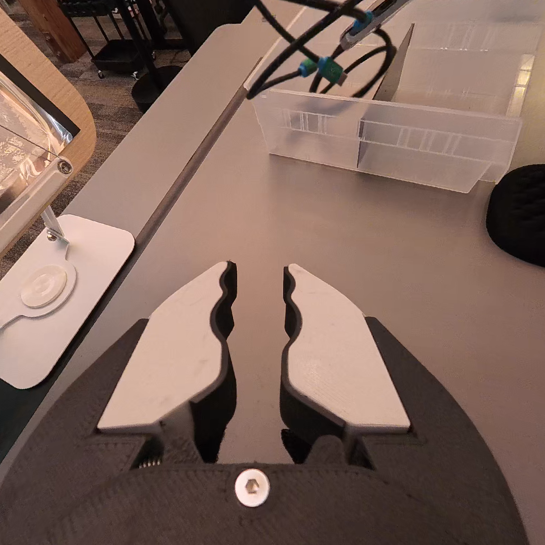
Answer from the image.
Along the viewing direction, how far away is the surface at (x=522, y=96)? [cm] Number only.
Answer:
34.4
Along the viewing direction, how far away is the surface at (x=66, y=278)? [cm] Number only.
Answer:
36.8
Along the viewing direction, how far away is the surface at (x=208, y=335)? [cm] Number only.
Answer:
8.5
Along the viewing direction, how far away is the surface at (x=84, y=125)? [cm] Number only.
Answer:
29.2
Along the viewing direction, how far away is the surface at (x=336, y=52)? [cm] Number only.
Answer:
36.2
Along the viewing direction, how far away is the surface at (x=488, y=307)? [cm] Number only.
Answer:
28.9
